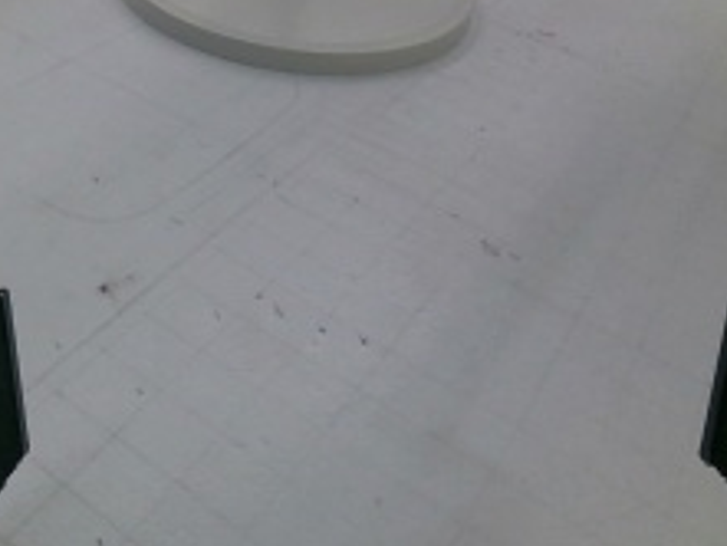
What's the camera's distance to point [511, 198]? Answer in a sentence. The estimated depth of point [511, 198] from the camera is 32 cm.
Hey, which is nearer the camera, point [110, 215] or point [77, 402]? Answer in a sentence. Measured from the camera, the closer of point [110, 215] and point [77, 402] is point [77, 402].
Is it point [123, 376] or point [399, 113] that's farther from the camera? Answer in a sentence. Comparing how far point [123, 376] and point [399, 113] are from the camera, the farther is point [399, 113].
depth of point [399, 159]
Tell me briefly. The distance between the lens and point [399, 159] is 32 cm.
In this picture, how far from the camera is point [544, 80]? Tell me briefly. The camera depth at point [544, 80] is 40 cm.
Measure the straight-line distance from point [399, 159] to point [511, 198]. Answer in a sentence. A straight line from point [399, 159] to point [511, 198] would be 5 cm long.
